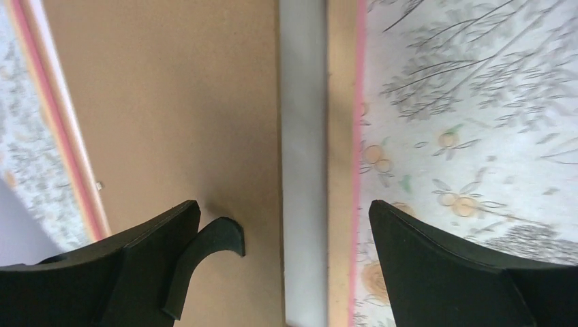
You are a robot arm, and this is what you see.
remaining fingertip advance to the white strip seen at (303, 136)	61 mm
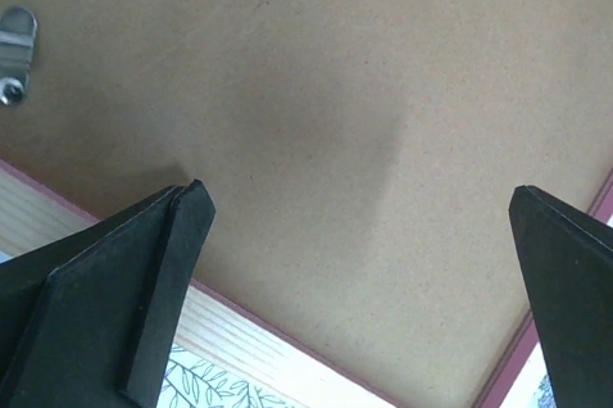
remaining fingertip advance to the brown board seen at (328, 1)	57 mm
